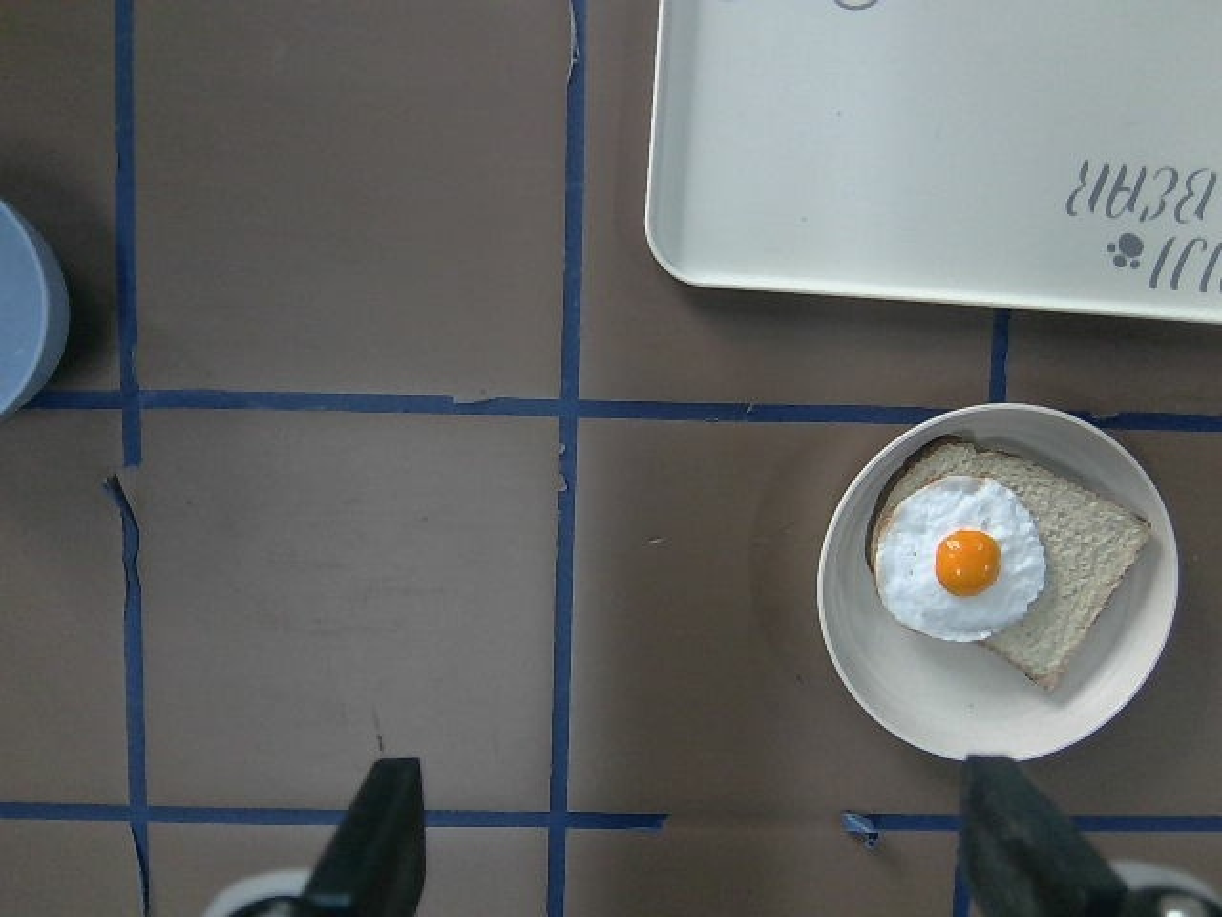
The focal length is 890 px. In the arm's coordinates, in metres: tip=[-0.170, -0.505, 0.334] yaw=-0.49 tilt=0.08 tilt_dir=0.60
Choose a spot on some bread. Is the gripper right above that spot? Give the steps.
Bread: pixel (1093, 535)
Where the gripper would land: (621, 537)
Gap right in the picture ≈ 0.258 m
Gap up in the picture ≈ -0.001 m
Picture right, in the arm's axes = (cos(yaw), sin(yaw)) = (cos(-0.49), sin(-0.49)) = (0.882, -0.471)
Picture up, in the arm's axes = (-sin(yaw), cos(yaw)) = (0.471, 0.882)
Move = gap right × picture right + gap up × picture up = 0.258 × (0.882, -0.471) + (-0.001) × (0.471, 0.882) = (0.227, -0.122) m
Goal = tip + move = (-0.170, -0.505) + (0.227, -0.122) = (0.057, -0.627) m
Distance to move = √(0.227² + (-0.122)²) = 0.258 m
Lined up (within 0.02 m)? 0.258 ≥ 0.02, so no
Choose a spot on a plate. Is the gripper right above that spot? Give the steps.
Plate: pixel (951, 698)
Where the gripper would land: (621, 537)
Gap right in the picture ≈ 0.187 m
Gap up in the picture ≈ -0.096 m
Picture right, in the arm's axes = (cos(yaw), sin(yaw)) = (cos(-0.49), sin(-0.49)) = (0.882, -0.471)
Picture up, in the arm's axes = (-sin(yaw), cos(yaw)) = (0.471, 0.882)
Move = gap right × picture right + gap up × picture up = 0.187 × (0.882, -0.471) + (-0.096) × (0.471, 0.882) = (0.120, -0.173) m
Goal = tip + move = (-0.170, -0.505) + (0.120, -0.173) = (-0.050, -0.678) m
Distance to move = √(0.120² + (-0.173)²) = 0.211 m
Lined up (within 0.02 m)? 0.211 ≥ 0.02, so no
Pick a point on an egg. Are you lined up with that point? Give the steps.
Egg: pixel (961, 568)
Where the gripper would land: (621, 537)
Gap right in the picture ≈ 0.179 m
Gap up in the picture ≈ -0.015 m
Picture right, in the arm's axes = (cos(yaw), sin(yaw)) = (cos(-0.49), sin(-0.49)) = (0.882, -0.471)
Picture up, in the arm's axes = (-sin(yaw), cos(yaw)) = (0.471, 0.882)
Move = gap right × picture right + gap up × picture up = 0.179 × (0.882, -0.471) + (-0.015) × (0.471, 0.882) = (0.151, -0.098) m
Goal = tip + move = (-0.170, -0.505) + (0.151, -0.098) = (-0.019, -0.603) m
Distance to move = √(0.151² + (-0.098)²) = 0.180 m
Lined up (within 0.02 m)? 0.180 ≥ 0.02, so no
